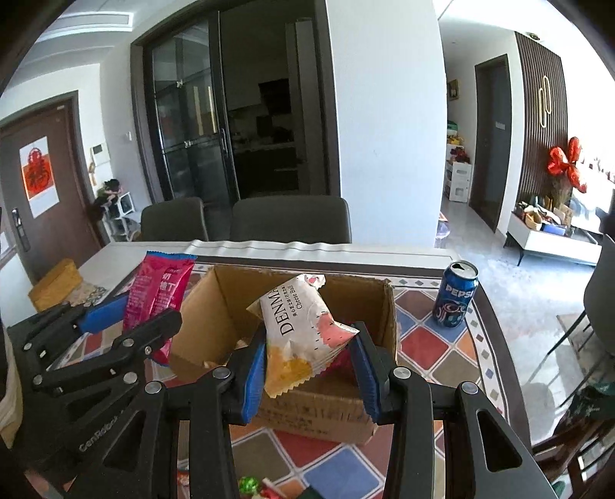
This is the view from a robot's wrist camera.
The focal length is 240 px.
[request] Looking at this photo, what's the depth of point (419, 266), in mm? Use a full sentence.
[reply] From where the picture was taken, point (419, 266) is about 518 mm away.
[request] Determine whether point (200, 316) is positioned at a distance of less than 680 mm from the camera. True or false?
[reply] True
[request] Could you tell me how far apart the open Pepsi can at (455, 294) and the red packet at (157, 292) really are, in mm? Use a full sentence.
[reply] The red packet at (157, 292) lies at a distance from the open Pepsi can at (455, 294) of about 374 mm.
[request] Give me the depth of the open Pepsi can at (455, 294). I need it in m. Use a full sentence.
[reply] Along the camera's viewing axis, the open Pepsi can at (455, 294) is 0.315 m out.
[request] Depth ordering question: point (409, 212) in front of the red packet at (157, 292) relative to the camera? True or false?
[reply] False
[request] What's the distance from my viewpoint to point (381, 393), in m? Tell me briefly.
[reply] The camera is separated from point (381, 393) by 0.070 m.
